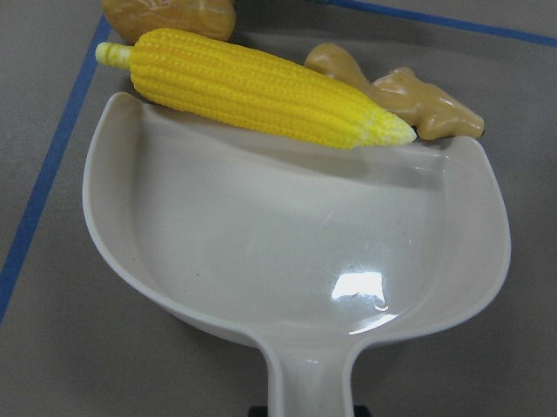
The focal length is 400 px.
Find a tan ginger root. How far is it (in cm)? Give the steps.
Position in the image: (422, 104)
Edge pixels: (321, 44), (466, 135)
Span in pixels = sqrt((466 - 321)^2 + (135 - 44)^2) = 171 px
True span ≈ 11.6 cm
Depth = focal length * true span / span in pixels = 400 * 11.6 / 171 = 27.1 cm
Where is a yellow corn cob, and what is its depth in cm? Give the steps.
Position in the image: (223, 82)
Edge pixels: (96, 48), (414, 132)
Span in pixels = sqrt((414 - 96)^2 + (132 - 48)^2) = 329 px
True span ≈ 20.4 cm
Depth = focal length * true span / span in pixels = 400 * 20.4 / 329 = 24.8 cm
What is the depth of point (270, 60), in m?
0.246
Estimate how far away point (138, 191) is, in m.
0.248
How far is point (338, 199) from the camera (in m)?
0.260
